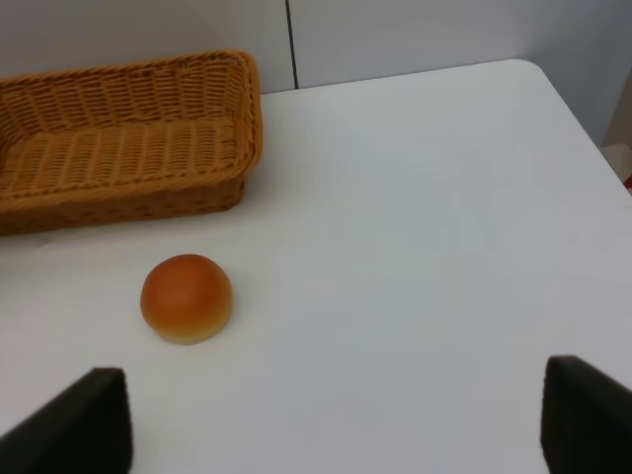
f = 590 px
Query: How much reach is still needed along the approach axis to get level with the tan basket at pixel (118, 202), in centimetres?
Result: About 38.3cm.
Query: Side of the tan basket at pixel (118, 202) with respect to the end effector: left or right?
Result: I'd say left.
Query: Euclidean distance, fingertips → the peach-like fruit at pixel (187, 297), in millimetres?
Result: 317mm from the fingertips.
